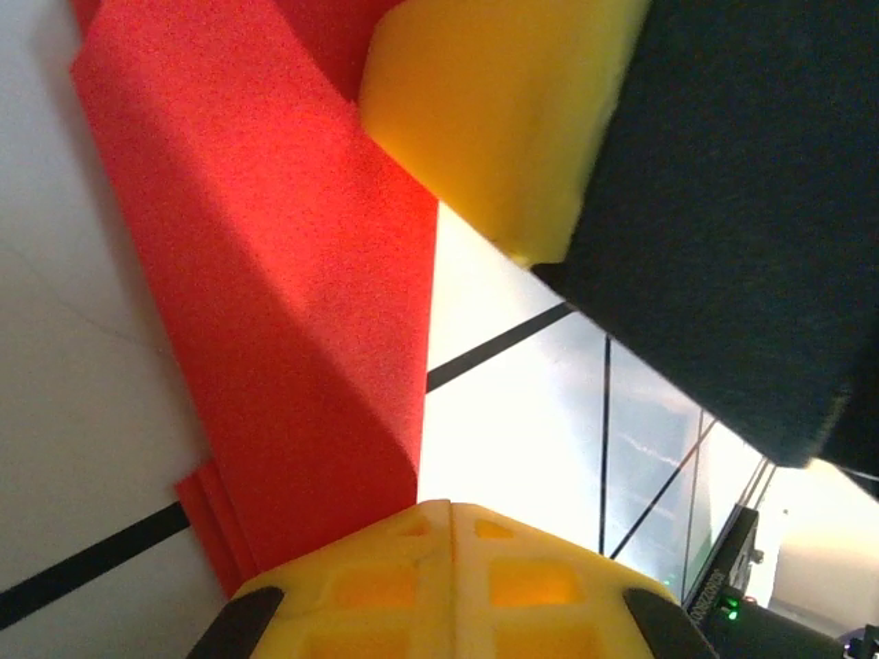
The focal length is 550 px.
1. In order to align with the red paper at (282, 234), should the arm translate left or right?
left
